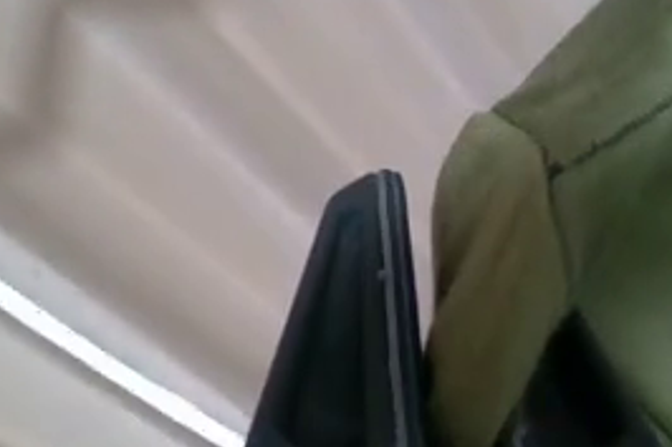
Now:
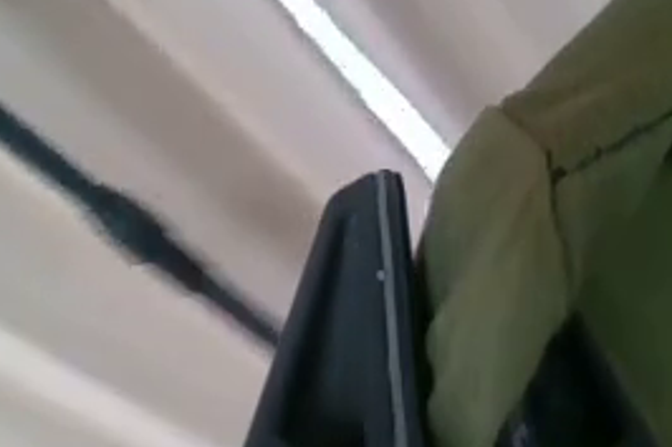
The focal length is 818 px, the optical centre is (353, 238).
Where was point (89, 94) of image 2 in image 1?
out of view
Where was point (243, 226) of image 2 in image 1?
out of view
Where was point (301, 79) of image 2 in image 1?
[101, 418]
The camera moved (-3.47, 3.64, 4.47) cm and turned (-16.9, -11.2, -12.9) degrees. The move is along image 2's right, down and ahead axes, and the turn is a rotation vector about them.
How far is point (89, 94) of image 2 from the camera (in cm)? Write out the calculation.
Same point in image 1: out of view, so can't triangulate
Depth ~ 61.5 cm
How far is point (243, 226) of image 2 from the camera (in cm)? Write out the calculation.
Same point in image 1: out of view, so can't triangulate
Depth ~ 73.8 cm
